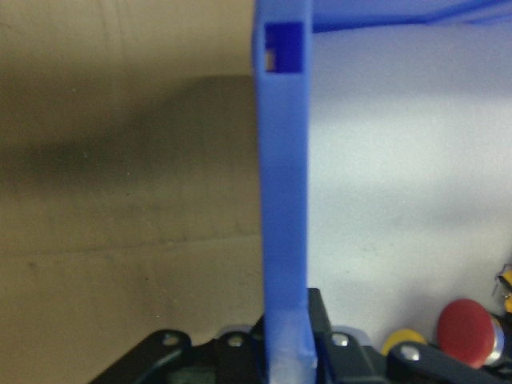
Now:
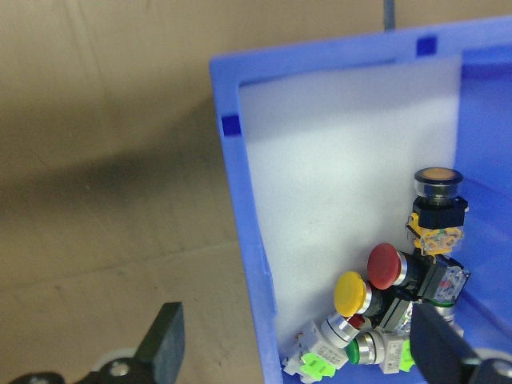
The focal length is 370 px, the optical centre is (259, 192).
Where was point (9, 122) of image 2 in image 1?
[1, 60]
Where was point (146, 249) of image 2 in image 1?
[142, 233]
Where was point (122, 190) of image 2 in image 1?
[125, 161]
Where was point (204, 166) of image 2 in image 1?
[225, 146]
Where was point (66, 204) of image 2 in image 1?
[57, 168]
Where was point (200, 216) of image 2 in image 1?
[211, 203]
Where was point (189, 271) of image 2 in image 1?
[188, 265]
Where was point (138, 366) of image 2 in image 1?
on the gripper
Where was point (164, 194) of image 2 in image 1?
[173, 172]
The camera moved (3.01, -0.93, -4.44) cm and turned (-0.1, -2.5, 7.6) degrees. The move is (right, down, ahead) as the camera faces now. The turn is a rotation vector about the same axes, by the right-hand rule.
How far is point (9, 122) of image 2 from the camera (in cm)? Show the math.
In image 1: (1, 60)
Lens distortion: small
With the camera's turn undone = (1, 60) rotated by (0.1, 2.5, -7.6) degrees = (10, 96)
Shift in y = 96 − 122 = -26 px
Pixels from centre = 96 − 192 = -96 px
Depth = (focal length × move down − pixels from centre × move ahead) ÷ shift = (370 × (-0.93) − (-96) × (-4.44)) ÷ (-26) = (-344.1 − 426.24) ÷ (-26) = -770.34 ÷ (-26) = 29.6 cm
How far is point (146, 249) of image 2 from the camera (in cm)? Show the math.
In image 1: (142, 233)
Lens distortion: small
With the camera's turn undone = (142, 233) rotated by (0.1, 2.5, -7.6) degrees = (166, 246)
Shift in x = 166 − 146 = 20 px
Pixels from centre = 166 − 259 = -93 px
Depth = (focal length × move right − pixels from centre × move ahead) ÷ shift = (370 × 3.01 − (-93) × (-4.44)) ÷ 20 = (1113.7 − 412.92) ÷ 20 = 700.78 ÷ 20 = 35.0 cm
